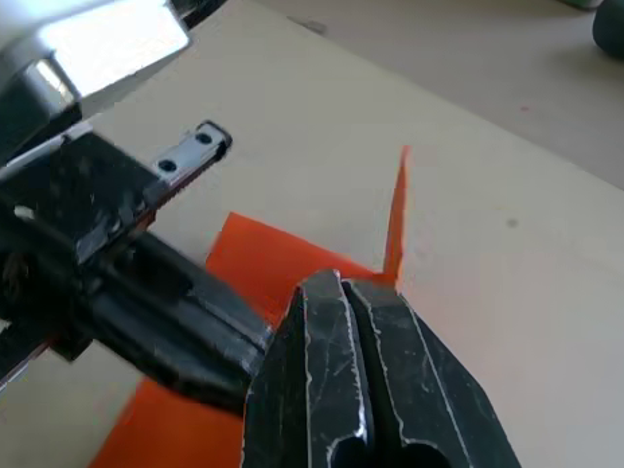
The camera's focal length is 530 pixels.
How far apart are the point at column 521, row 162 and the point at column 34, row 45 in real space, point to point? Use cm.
24.3 cm

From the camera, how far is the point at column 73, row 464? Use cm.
16.2 cm

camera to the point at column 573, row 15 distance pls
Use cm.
39.6 cm

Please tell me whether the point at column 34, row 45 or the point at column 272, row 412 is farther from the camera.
the point at column 34, row 45

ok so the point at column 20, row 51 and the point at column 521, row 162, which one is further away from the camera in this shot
the point at column 521, row 162

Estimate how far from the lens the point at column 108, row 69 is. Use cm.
9.6 cm

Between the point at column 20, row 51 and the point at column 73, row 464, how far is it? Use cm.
12.9 cm

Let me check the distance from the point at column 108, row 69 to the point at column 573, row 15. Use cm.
40.6 cm

